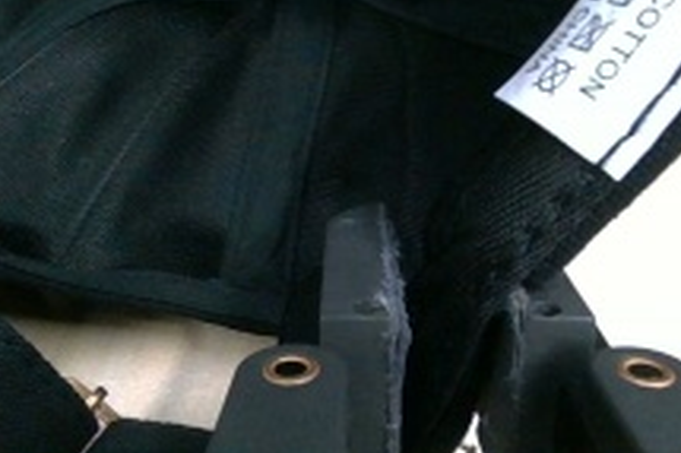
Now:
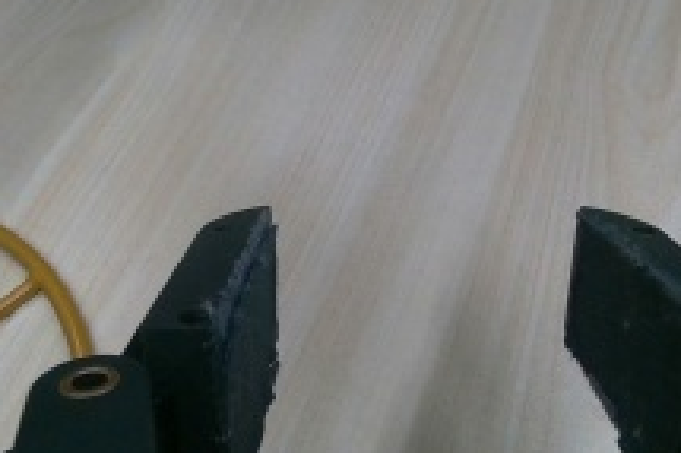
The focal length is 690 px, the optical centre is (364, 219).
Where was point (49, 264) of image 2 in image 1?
out of view
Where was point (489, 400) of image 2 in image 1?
out of view
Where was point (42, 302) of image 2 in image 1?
out of view
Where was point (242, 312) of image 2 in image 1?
on the gripper
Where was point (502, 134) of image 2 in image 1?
hidden
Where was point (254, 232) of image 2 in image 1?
on the gripper
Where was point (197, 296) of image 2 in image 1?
on the gripper
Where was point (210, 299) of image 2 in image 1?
on the gripper
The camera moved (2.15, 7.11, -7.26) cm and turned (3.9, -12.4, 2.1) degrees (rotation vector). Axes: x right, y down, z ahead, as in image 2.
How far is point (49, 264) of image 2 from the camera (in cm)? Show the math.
In image 1: out of view, so can't triangulate
Depth by eye ≈ 17.9 cm
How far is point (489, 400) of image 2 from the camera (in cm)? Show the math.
In image 1: out of view, so can't triangulate
Depth by eye ≈ 15.6 cm
